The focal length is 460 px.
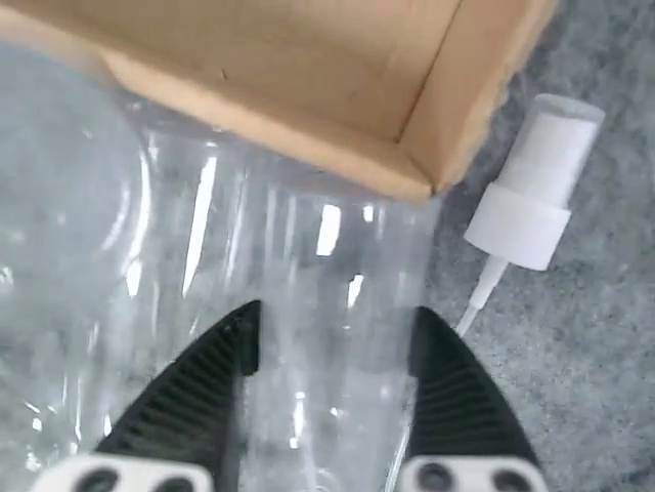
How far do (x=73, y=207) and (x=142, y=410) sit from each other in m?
0.09

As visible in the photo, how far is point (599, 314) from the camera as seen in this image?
0.15 m

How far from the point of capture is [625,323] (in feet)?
0.50

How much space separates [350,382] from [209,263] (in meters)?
0.06

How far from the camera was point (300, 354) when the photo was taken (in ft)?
0.52

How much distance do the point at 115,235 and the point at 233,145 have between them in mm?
49

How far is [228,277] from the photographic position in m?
0.15

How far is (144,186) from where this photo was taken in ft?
0.47

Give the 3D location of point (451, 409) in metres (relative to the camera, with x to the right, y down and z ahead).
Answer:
(0.023, 0.033, 0.093)

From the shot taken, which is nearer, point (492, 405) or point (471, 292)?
point (492, 405)

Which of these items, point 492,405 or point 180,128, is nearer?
point 492,405

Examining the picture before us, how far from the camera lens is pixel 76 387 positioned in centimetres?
16.3

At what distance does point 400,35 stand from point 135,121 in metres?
0.08

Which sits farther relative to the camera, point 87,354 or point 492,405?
point 87,354

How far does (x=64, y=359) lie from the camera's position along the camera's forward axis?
0.16 m

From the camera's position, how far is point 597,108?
0.13 meters

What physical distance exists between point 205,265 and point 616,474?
164 mm

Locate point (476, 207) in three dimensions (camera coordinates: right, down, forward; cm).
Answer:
(4.3, -1.2, 14.3)

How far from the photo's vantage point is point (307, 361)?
0.521 ft

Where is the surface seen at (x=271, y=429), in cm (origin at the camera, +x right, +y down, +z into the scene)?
(-2.3, 6.5, 16.5)

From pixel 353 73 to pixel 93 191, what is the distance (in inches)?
3.46
